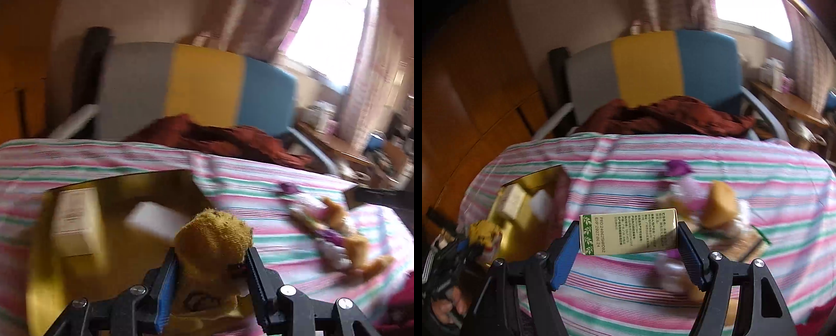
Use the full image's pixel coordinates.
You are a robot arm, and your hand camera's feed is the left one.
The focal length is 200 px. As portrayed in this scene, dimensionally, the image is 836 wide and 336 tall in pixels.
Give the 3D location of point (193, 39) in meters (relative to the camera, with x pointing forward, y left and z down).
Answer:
(1.085, 0.092, -0.835)

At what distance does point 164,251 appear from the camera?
27.2cm

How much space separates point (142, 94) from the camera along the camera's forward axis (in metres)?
0.95

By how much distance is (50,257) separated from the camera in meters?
0.21

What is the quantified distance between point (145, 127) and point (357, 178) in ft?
4.57

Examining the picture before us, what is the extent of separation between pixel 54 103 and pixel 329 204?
5.263ft

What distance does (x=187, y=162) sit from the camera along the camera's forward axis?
1.669 ft

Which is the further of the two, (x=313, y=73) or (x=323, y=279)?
(x=313, y=73)

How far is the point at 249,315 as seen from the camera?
20.2 cm

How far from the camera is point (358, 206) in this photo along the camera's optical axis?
0.637 feet

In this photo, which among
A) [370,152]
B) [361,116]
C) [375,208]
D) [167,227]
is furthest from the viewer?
[370,152]

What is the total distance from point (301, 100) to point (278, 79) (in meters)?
0.50

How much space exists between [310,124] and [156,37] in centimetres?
127.3

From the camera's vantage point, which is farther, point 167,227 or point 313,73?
point 313,73

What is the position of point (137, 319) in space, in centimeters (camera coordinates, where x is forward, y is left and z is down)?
(5.7, 2.8, 5.7)

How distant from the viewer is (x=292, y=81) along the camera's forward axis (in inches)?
42.87

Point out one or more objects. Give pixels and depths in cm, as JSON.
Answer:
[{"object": "cream carton", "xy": [75, 223], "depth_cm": 22.0}, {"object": "gold box", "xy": [64, 271], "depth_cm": 19.9}, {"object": "white block", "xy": [155, 220], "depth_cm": 29.8}, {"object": "yellow knitted toy", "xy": [212, 241], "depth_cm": 10.5}]

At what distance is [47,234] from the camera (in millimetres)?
230
